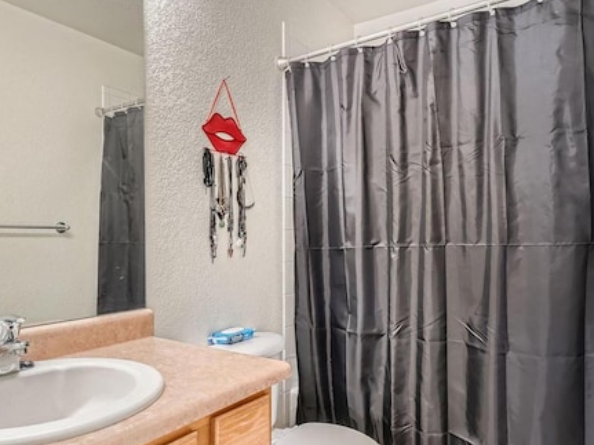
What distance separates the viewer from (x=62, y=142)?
3.89 ft

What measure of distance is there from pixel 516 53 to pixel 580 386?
3.62 ft

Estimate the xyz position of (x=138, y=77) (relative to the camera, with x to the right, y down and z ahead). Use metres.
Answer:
(-0.49, -0.44, 1.36)

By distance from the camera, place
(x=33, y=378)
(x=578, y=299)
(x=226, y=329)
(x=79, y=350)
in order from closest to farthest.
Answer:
(x=33, y=378) < (x=79, y=350) < (x=578, y=299) < (x=226, y=329)

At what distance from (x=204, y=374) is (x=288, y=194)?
45.6 inches

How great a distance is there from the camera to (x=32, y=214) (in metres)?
1.11

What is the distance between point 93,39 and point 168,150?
1.22ft

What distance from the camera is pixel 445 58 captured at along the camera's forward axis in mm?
1654

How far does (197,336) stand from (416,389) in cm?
86

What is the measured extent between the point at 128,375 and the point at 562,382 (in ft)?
4.26

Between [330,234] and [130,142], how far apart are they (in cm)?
91

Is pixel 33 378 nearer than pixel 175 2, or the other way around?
pixel 33 378

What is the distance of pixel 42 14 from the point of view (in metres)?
1.17

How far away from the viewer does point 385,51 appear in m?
1.78

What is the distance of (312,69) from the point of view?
196cm

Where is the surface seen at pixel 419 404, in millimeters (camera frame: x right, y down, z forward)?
(469, 699, 1638)

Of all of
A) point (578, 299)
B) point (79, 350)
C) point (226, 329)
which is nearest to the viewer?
point (79, 350)

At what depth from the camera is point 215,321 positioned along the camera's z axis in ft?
5.24

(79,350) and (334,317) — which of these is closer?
(79,350)

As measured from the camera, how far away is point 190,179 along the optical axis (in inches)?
60.3

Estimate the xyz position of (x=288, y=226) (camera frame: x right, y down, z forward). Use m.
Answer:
(-0.04, 0.02, 2.00)

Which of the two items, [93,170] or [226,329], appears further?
[226,329]

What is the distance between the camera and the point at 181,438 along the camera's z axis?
78cm
